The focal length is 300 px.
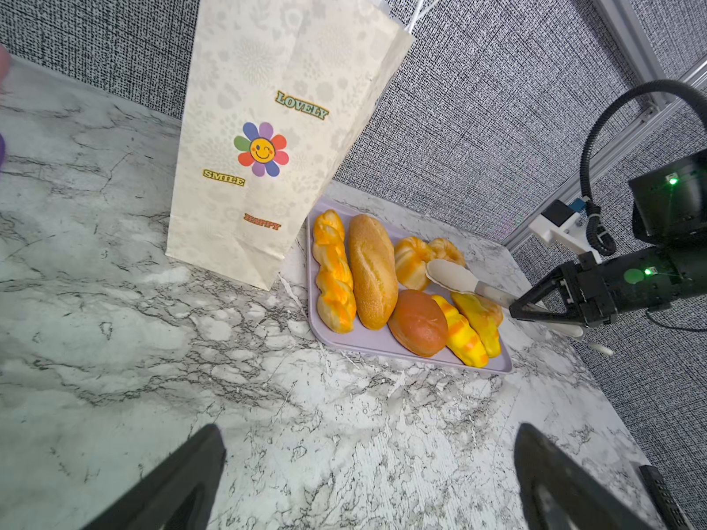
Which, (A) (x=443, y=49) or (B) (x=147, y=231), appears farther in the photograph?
(A) (x=443, y=49)

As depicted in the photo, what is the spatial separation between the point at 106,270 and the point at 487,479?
18.01 inches

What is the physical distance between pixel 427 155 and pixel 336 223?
1.102 feet

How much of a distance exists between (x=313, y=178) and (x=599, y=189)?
888mm

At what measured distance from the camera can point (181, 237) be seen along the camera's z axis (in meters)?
0.301

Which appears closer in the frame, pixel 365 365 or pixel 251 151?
pixel 251 151

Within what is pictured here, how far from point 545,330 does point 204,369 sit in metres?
0.727

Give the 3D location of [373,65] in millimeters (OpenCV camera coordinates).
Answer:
(14, -128, 206)

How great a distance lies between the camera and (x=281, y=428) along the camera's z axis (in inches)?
10.57

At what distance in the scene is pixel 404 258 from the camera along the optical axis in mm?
495

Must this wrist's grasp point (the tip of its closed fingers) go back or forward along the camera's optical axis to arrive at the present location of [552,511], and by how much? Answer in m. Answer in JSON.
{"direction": "back", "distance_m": 0.020}

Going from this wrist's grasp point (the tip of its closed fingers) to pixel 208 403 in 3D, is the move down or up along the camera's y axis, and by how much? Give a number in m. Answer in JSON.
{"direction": "down", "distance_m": 0.057}

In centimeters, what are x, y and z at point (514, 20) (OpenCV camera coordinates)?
(27.9, -39.6, 51.2)

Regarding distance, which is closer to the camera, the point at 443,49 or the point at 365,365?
the point at 365,365

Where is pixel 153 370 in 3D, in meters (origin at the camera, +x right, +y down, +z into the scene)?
(-0.163, 0.081, 0.248)

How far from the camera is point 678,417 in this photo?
591 mm

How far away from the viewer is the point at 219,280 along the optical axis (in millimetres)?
331

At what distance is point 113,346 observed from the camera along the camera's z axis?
0.804 feet

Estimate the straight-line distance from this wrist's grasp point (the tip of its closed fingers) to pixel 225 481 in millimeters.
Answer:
195

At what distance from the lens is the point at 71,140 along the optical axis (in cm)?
34.8

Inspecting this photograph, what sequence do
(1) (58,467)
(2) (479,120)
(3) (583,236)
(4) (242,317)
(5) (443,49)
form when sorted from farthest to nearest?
(2) (479,120)
(5) (443,49)
(3) (583,236)
(4) (242,317)
(1) (58,467)

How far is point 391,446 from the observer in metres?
0.311

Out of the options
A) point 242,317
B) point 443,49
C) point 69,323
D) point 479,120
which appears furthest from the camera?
point 479,120

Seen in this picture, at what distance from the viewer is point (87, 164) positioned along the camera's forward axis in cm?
33.8

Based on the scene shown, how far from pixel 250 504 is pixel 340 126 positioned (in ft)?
0.915

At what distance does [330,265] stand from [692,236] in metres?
0.378

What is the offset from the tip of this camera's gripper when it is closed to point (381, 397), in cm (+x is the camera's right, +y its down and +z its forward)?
(3.0, 9.2, 24.9)
